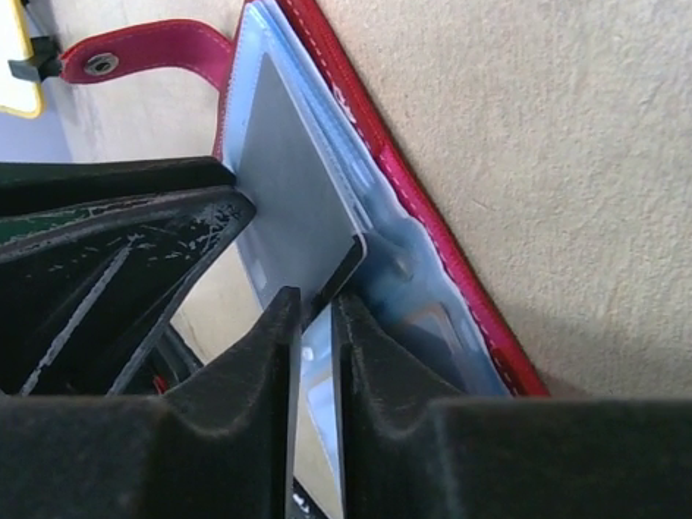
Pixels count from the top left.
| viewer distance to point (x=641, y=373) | 8 cm. |
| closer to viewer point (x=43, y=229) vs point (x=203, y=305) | Point (x=43, y=229). |
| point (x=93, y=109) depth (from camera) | 41 cm. |
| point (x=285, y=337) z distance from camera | 11 cm. |
